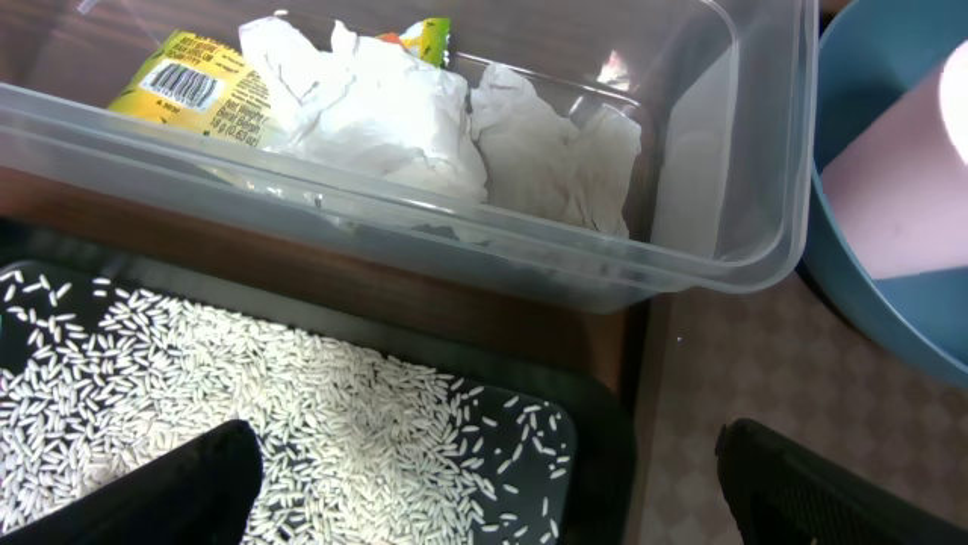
### For a grab at the centre of this view, which way should the robot correct to get the pink cup at (896,179), left or right?
right

### If the pink cup at (896,179) were removed, would the number of items to the right of the gripper, from the camera's view, go down?
yes

